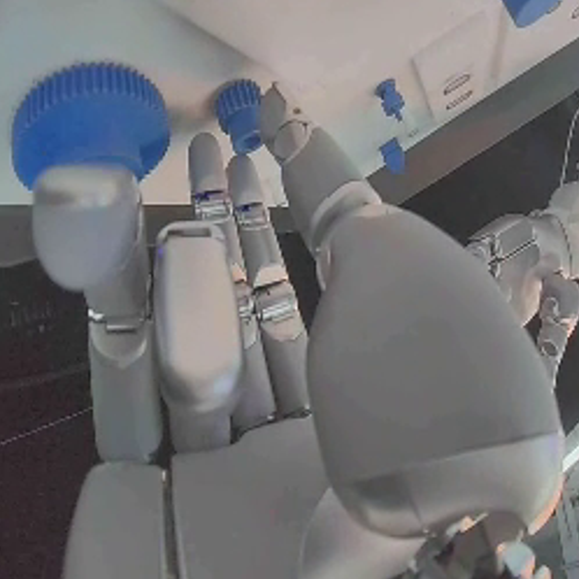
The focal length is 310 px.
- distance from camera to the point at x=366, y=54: 13 centimetres
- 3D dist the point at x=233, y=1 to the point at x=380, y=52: 10 centimetres
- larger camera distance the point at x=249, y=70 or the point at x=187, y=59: the point at x=249, y=70
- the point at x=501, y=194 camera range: 65 centimetres
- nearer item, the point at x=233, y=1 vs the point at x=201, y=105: the point at x=233, y=1
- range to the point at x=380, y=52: 14 centimetres
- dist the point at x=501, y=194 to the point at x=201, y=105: 78 centimetres
